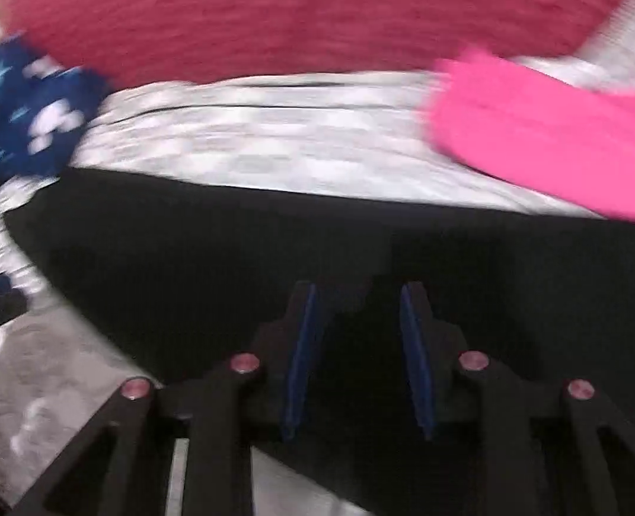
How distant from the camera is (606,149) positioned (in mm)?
269

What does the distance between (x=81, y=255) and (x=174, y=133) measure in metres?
0.217

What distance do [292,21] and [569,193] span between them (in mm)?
390

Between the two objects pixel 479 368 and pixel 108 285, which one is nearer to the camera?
pixel 479 368

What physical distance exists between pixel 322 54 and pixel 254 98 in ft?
0.353

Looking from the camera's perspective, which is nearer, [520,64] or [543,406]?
[543,406]

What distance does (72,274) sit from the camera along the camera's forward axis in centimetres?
33.3

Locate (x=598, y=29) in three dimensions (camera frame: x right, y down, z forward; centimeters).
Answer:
(34.8, -28.0, 28.8)

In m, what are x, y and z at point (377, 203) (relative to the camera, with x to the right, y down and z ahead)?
(0.050, -0.045, 0.299)

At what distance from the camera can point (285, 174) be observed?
1.190ft

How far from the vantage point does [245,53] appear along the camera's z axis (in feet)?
1.502

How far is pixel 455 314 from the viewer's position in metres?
0.211

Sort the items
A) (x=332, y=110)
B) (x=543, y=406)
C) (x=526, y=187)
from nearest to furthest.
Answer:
(x=543, y=406), (x=526, y=187), (x=332, y=110)

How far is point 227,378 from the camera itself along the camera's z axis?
0.253 feet

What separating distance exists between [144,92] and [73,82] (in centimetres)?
16.5

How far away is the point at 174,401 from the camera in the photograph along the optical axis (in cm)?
7.2

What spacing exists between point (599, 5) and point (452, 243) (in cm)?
38.4

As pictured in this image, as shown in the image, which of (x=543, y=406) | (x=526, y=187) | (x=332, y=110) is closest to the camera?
(x=543, y=406)

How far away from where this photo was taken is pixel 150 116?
0.502 m

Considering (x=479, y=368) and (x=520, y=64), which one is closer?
(x=479, y=368)

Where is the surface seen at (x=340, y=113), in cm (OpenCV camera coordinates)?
(2.4, -16.9, 40.7)

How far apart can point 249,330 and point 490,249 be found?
0.174 meters

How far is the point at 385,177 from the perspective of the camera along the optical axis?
0.335m
